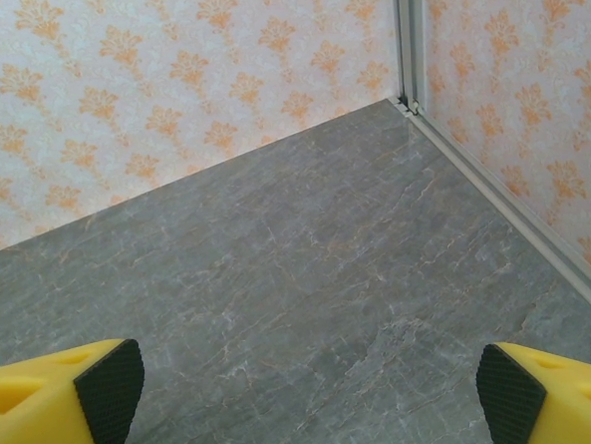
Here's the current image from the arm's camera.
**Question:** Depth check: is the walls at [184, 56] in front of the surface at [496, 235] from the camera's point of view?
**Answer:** no

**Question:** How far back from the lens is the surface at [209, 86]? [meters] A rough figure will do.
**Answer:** 0.61

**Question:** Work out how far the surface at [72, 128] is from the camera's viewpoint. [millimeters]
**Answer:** 594

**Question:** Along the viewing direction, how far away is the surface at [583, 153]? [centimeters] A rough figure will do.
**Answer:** 39

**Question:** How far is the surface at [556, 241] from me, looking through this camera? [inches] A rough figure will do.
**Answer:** 17

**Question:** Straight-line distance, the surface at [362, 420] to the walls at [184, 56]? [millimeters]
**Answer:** 526

